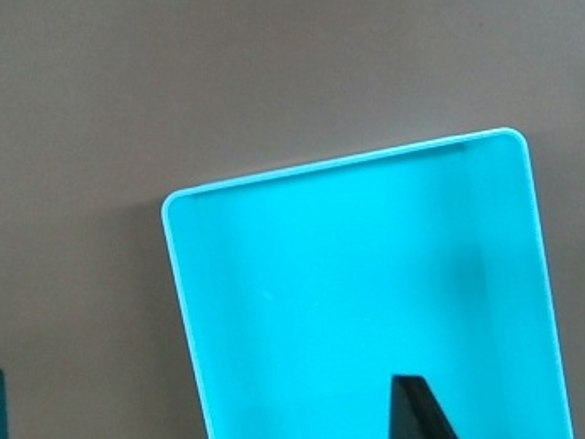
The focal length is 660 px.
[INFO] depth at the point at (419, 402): 14 cm.
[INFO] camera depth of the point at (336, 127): 52 cm.
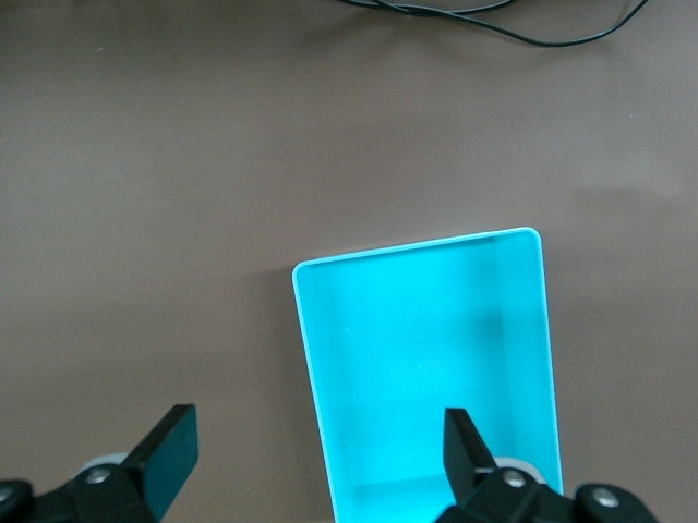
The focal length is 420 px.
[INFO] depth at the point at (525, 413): 48 cm.
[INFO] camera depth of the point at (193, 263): 50 cm.
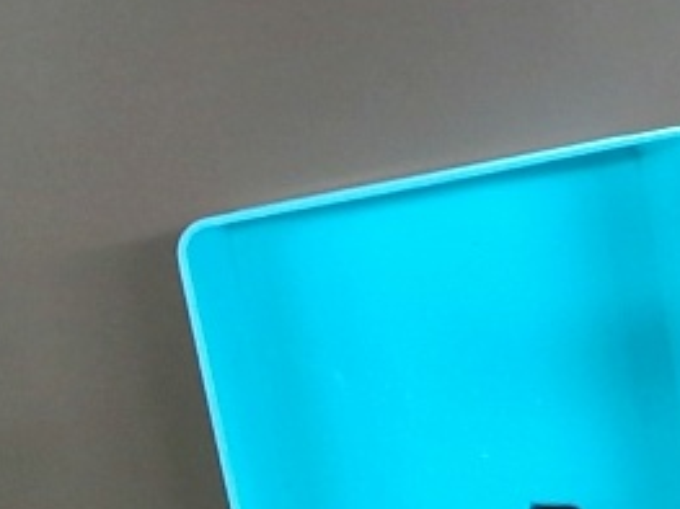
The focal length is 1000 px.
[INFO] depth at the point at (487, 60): 51 cm.
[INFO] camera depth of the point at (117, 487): 55 cm.
